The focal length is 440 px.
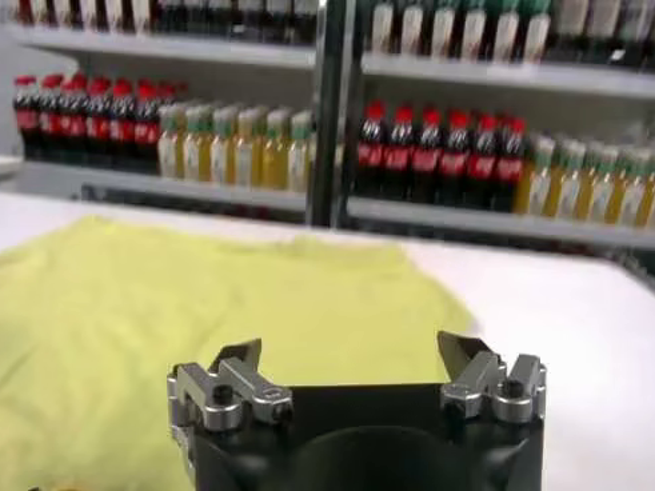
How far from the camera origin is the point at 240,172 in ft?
3.250

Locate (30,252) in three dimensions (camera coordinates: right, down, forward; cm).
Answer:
(-29.1, 0.7, 44.0)

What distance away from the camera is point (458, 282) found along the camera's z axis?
16.60 inches

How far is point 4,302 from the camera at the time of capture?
363mm

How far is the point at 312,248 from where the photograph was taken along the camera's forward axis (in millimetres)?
468

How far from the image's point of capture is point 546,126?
1.063m

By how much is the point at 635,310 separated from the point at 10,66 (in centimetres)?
163.4

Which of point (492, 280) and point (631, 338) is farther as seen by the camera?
point (492, 280)

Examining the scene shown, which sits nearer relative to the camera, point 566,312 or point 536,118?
point 566,312

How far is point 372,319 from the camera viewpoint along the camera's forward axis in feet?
1.181

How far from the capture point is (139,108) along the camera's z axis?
39.43 inches

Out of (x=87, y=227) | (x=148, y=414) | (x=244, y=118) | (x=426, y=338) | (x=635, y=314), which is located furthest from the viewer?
(x=244, y=118)

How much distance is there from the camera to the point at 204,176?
100.6cm

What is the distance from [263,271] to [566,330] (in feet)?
0.887

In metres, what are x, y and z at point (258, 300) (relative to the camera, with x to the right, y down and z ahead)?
(-0.059, 0.047, 0.379)

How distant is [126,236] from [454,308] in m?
0.345

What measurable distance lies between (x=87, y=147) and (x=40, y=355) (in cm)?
86.1

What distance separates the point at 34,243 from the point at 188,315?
0.222 metres

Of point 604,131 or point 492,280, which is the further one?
point 604,131

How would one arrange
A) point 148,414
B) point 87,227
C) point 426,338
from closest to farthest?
1. point 148,414
2. point 426,338
3. point 87,227

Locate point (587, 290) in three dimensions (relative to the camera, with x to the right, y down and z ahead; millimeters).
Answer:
(252, 43, 418)

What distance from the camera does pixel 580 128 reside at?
1.055m

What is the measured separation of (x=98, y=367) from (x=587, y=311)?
1.293 ft
